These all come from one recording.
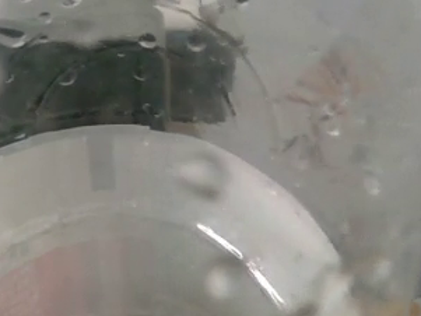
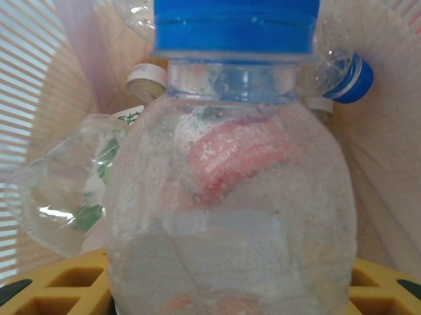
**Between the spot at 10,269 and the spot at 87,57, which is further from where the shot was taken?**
the spot at 87,57

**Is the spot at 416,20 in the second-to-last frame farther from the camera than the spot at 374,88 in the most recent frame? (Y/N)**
Y

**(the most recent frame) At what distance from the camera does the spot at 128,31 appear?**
0.197 meters

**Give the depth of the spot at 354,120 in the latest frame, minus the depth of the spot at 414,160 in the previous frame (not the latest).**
-0.584 meters

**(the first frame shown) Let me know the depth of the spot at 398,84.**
0.737 meters

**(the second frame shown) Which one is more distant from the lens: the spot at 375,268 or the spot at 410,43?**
the spot at 410,43

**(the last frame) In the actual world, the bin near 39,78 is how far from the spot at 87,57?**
0.038 meters

